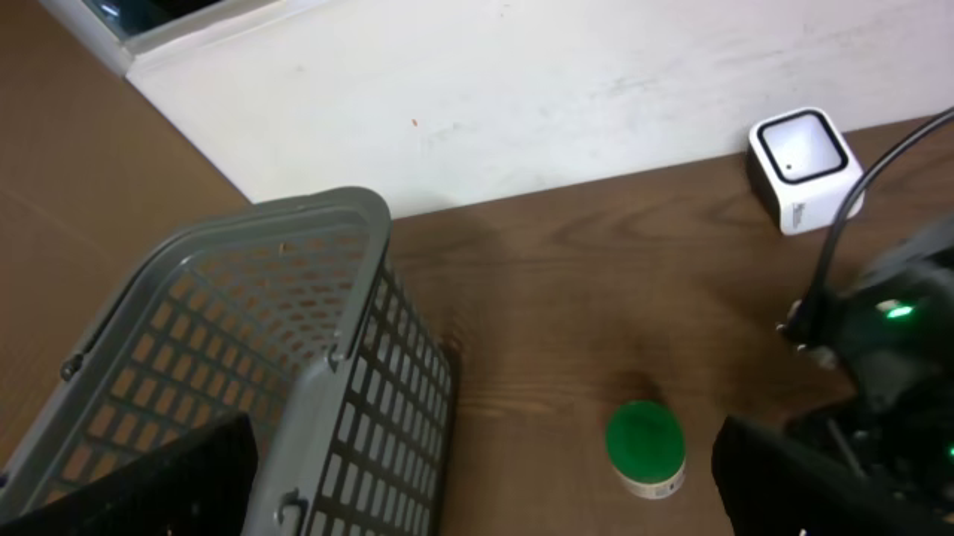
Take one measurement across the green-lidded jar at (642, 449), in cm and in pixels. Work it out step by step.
True size ~ 6.2 cm
Edge pixels: (608, 449), (684, 449)
Size in pixels = 684 - 608 = 76 px
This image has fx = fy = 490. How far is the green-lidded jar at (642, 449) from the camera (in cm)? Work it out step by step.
Depth = focal length * true size / size in pixels = 490 * 6.2 / 76 = 40.0 cm
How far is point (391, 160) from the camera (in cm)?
73.5
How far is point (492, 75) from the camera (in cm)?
60.8
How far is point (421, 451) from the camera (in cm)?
45.7
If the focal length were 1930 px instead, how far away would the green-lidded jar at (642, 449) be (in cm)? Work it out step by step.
Depth = focal length * true size / size in pixels = 1930 * 6.2 / 76 = 157.4 cm
